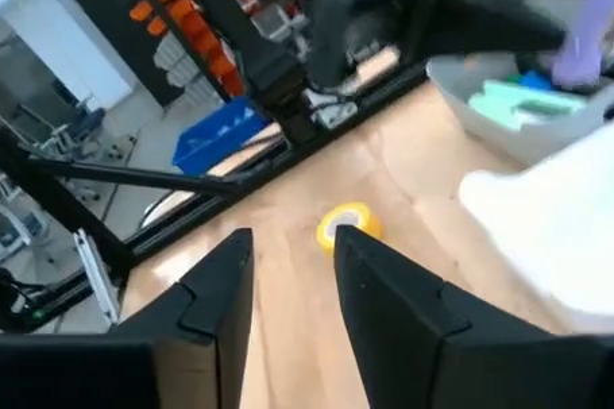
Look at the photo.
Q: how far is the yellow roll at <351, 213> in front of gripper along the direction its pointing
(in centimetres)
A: It's 31.0 centimetres.
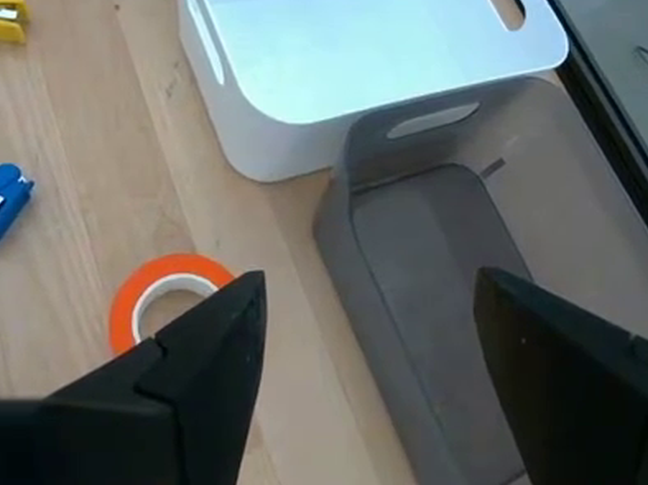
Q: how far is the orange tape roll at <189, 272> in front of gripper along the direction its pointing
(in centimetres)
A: It's 12.2 centimetres.
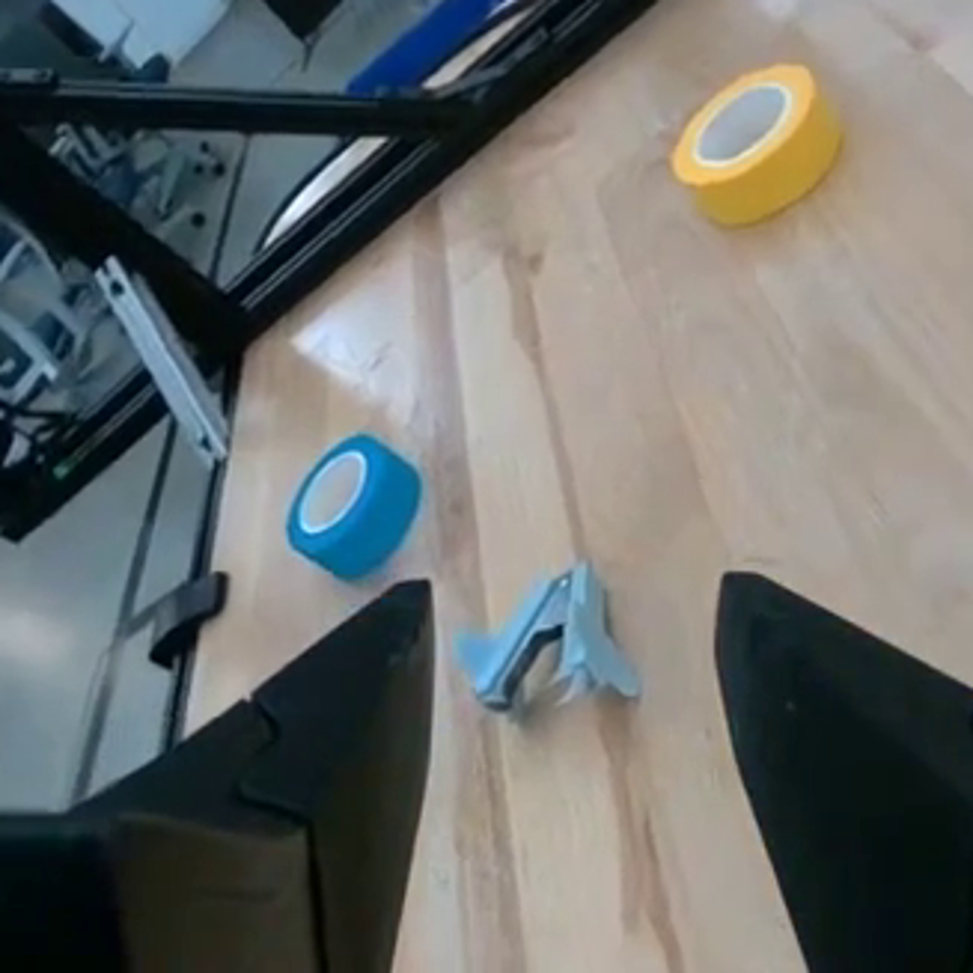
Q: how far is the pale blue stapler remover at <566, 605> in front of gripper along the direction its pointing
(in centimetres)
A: It's 17.6 centimetres.
